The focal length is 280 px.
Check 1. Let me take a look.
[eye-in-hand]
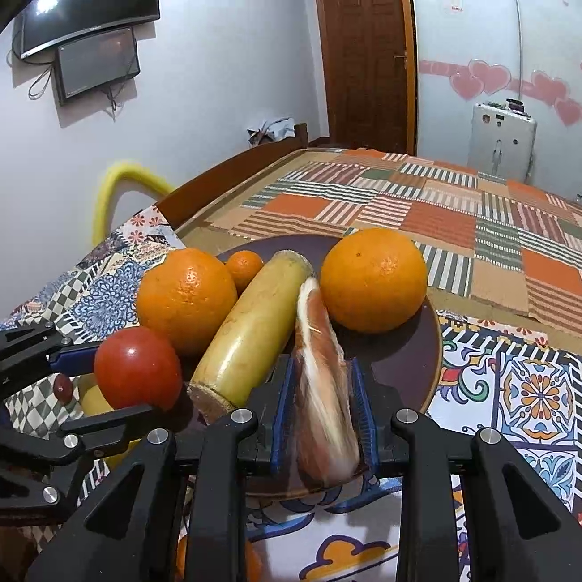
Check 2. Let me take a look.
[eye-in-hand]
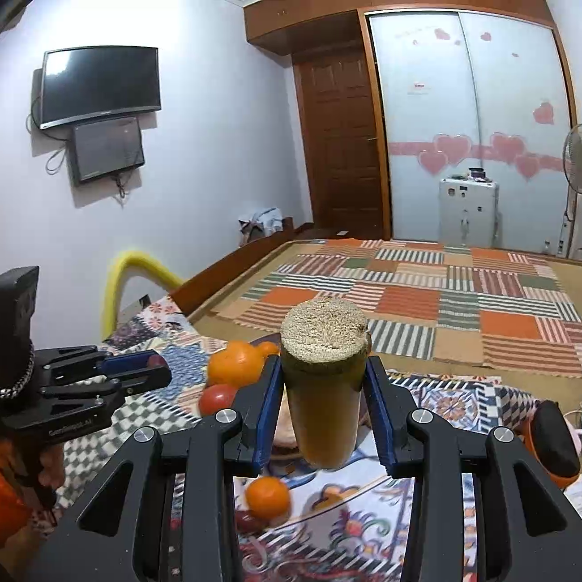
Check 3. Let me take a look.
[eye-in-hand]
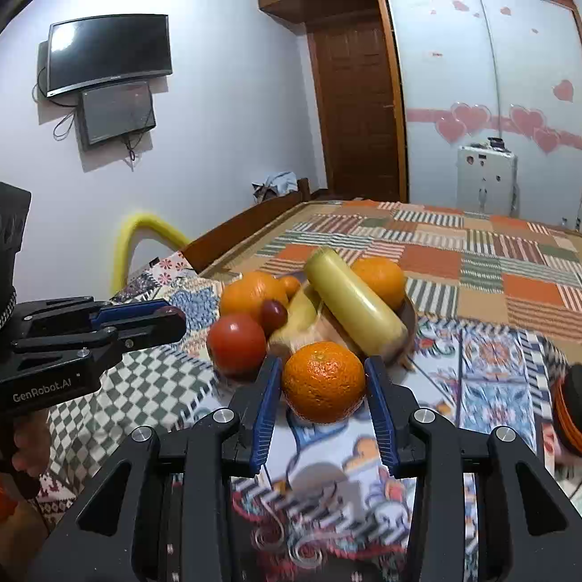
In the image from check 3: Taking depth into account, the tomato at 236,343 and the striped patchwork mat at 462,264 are 27.8 in apart.
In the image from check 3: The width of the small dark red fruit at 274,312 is 0.9 in.
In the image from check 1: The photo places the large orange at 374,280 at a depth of 5.4 in.
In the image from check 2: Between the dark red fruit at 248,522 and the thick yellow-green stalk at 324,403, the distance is 5.9 in.
